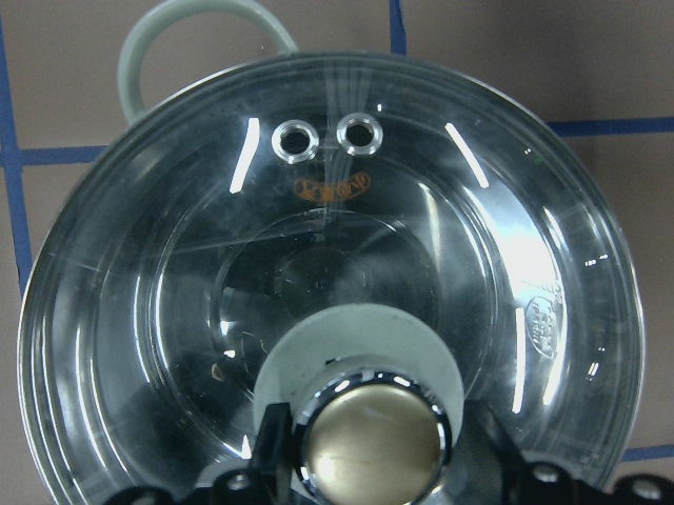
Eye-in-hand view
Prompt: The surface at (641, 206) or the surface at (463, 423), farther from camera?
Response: the surface at (641, 206)

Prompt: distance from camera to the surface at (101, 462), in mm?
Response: roughly 190 millimeters

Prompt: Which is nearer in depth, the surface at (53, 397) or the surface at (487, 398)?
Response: the surface at (53, 397)

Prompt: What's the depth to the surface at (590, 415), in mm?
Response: roughly 200 millimeters

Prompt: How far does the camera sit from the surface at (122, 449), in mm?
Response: roughly 198 millimeters

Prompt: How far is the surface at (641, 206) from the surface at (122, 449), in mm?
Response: roughly 339 millimeters

